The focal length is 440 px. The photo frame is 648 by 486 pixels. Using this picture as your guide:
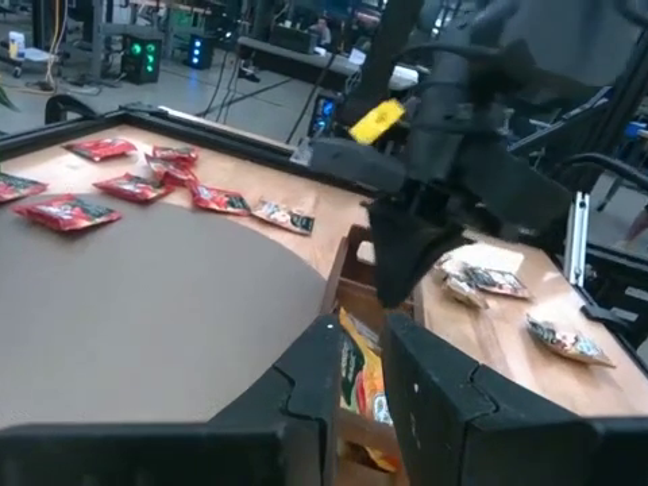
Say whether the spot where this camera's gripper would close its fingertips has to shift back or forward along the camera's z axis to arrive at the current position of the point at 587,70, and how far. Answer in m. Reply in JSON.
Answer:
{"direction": "forward", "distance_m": 0.102}

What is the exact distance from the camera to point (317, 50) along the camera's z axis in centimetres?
123.7

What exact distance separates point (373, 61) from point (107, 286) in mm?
465

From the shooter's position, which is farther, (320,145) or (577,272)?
(577,272)

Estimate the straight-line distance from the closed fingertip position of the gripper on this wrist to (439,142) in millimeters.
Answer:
195

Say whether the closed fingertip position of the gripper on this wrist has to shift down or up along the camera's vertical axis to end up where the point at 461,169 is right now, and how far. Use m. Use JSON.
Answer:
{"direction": "up", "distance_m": 0.066}

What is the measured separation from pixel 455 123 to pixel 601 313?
0.40 meters

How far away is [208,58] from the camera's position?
5293 mm

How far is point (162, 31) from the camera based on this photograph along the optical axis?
202.69 inches

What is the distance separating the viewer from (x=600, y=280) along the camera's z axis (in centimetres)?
72.4

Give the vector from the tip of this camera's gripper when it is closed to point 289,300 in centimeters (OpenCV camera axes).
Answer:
(-3.9, 3.1, 28.1)

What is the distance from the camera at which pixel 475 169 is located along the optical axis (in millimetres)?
268

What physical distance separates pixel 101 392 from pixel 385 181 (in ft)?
0.68

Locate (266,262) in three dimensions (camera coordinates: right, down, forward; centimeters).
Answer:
(-5.8, 2.0, 43.9)

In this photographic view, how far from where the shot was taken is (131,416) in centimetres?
24.3

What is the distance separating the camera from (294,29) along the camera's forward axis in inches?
45.72

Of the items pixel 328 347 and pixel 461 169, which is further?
pixel 461 169

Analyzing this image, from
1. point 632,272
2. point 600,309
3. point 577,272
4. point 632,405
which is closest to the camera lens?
point 632,405

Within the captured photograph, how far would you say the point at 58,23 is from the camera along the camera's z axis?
13.058 feet

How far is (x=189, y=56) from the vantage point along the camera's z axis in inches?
209.04

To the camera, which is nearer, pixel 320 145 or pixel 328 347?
pixel 328 347

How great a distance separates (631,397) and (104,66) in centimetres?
519.3

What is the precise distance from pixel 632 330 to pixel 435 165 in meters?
0.68

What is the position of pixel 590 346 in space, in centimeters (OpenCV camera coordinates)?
(26.9, 10.4, 44.1)

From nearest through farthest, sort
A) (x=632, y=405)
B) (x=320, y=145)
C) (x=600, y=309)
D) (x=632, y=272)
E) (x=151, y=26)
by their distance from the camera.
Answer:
(x=320, y=145)
(x=632, y=405)
(x=600, y=309)
(x=632, y=272)
(x=151, y=26)

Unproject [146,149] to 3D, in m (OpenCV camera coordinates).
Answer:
(-0.258, -0.136, 0.630)

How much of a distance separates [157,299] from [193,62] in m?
5.65
